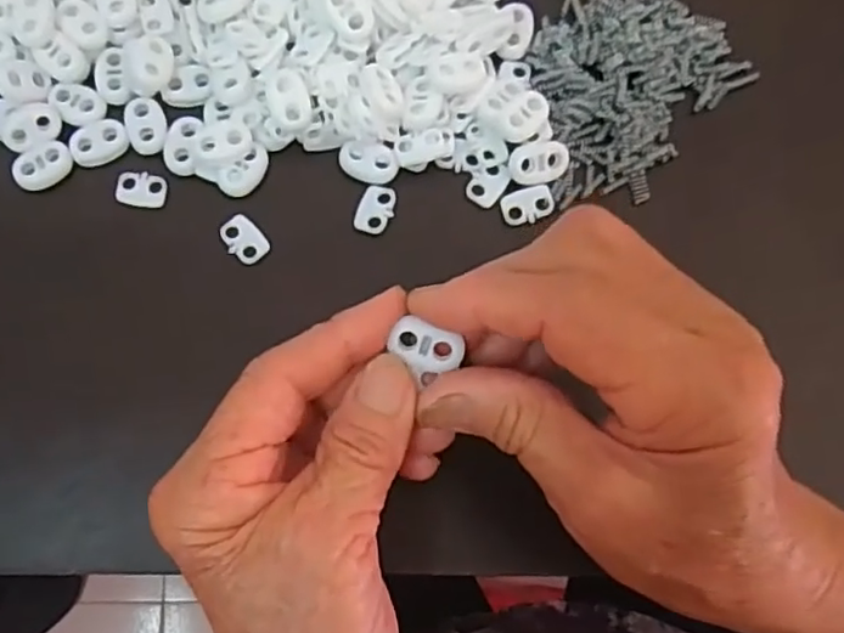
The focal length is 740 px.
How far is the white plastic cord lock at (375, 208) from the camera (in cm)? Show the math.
Edge pixels: (375, 185), (375, 236)
Actual size ≈ 1.9 cm
Size in the image = 236 - 185 = 51 px
Depth = focal length * actual size / size in the image = 740 * 1.9 / 51 = 27.6 cm
